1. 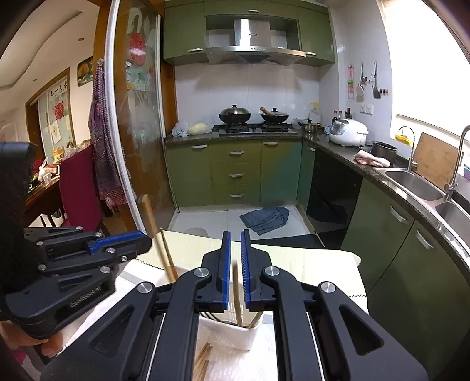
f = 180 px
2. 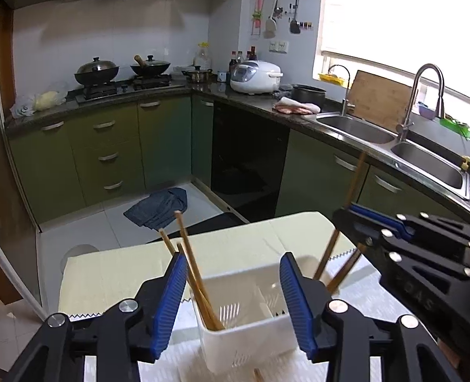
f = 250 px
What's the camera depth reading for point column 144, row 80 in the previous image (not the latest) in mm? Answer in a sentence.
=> The camera is 1070 mm from point column 144, row 80 in the previous image (not the latest).
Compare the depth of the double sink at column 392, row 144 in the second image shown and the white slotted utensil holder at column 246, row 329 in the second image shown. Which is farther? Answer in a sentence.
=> It's the double sink.
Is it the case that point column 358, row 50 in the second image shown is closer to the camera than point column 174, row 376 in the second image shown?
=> nope
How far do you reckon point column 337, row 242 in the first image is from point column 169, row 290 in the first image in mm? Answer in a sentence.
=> I get 1284 mm.
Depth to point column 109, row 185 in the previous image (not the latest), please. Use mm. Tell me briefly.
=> Roughly 1039 mm.
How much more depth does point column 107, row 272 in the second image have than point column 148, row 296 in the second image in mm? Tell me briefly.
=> 315 mm more distance.
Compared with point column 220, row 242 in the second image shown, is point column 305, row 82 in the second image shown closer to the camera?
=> nope
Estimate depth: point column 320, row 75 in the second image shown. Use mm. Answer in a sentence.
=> The camera is 1438 mm from point column 320, row 75 in the second image shown.
